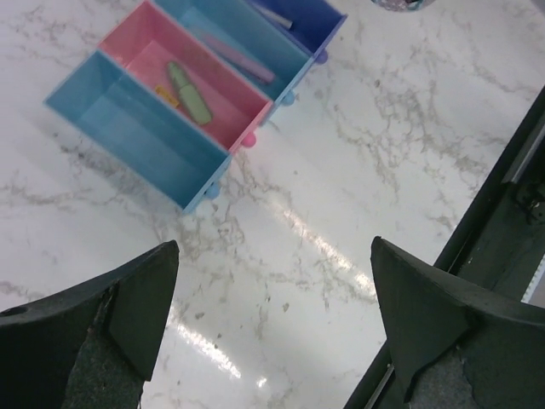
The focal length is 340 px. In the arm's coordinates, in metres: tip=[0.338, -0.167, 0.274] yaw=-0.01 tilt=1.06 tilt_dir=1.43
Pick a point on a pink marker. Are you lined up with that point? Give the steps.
Pink marker: at (266, 76)
Going straight down, the gripper lands at: (228, 256)
Error right in the picture ≈ 0.039 m
Error up in the picture ≈ 0.220 m
Picture right, in the arm's axes = (cos(yaw), sin(yaw)) = (cos(-0.01), sin(-0.01)) = (1.000, -0.010)
Picture up, in the arm's axes = (-sin(yaw), cos(yaw)) = (0.010, 1.000)
Move = error right * picture right + error up * picture up = 0.039 * (1.000, -0.010) + 0.220 * (0.010, 1.000) = (0.041, 0.220) m
Target = tip + move = (0.338, -0.167) + (0.041, 0.220) = (0.379, 0.053) m
Distance to move = sqrt(0.041^2 + 0.220^2) = 0.224 m
Lined up (within 0.02 m)? 0.224 >= 0.02, so no
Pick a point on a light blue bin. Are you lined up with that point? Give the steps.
Light blue bin: at (99, 98)
Going straight down, the gripper lands at: (228, 256)
Error right in the picture ≈ -0.153 m
Error up in the picture ≈ 0.177 m
Picture right, in the arm's axes = (cos(yaw), sin(yaw)) = (cos(-0.01), sin(-0.01)) = (1.000, -0.010)
Picture up, in the arm's axes = (-sin(yaw), cos(yaw)) = (0.010, 1.000)
Move = error right * picture right + error up * picture up = -0.153 * (1.000, -0.010) + 0.177 * (0.010, 1.000) = (-0.151, 0.179) m
Target = tip + move = (0.338, -0.167) + (-0.151, 0.179) = (0.187, 0.012) m
Distance to move = sqrt((-0.151)^2 + 0.179^2) = 0.234 m
Lined up (within 0.02 m)? 0.234 >= 0.02, so no
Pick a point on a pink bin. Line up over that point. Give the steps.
Pink bin: at (148, 40)
Going straight down, the gripper lands at: (228, 256)
Error right in the picture ≈ -0.103 m
Error up in the picture ≈ 0.253 m
Picture right, in the arm's axes = (cos(yaw), sin(yaw)) = (cos(-0.01), sin(-0.01)) = (1.000, -0.010)
Picture up, in the arm's axes = (-sin(yaw), cos(yaw)) = (0.010, 1.000)
Move = error right * picture right + error up * picture up = -0.103 * (1.000, -0.010) + 0.253 * (0.010, 1.000) = (-0.100, 0.254) m
Target = tip + move = (0.338, -0.167) + (-0.100, 0.254) = (0.238, 0.087) m
Distance to move = sqrt((-0.100)^2 + 0.254^2) = 0.273 m
Lined up already (within 0.02 m)? 0.273 >= 0.02, so no
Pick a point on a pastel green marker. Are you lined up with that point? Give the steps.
Pastel green marker: at (190, 97)
Going straight down, the gripper lands at: (228, 256)
Error right in the picture ≈ -0.051 m
Error up in the picture ≈ 0.185 m
Picture right, in the arm's axes = (cos(yaw), sin(yaw)) = (cos(-0.01), sin(-0.01)) = (1.000, -0.010)
Picture up, in the arm's axes = (-sin(yaw), cos(yaw)) = (0.010, 1.000)
Move = error right * picture right + error up * picture up = -0.051 * (1.000, -0.010) + 0.185 * (0.010, 1.000) = (-0.049, 0.186) m
Target = tip + move = (0.338, -0.167) + (-0.049, 0.186) = (0.289, 0.019) m
Distance to move = sqrt((-0.049)^2 + 0.186^2) = 0.192 m
Lined up (within 0.02 m)? 0.192 >= 0.02, so no
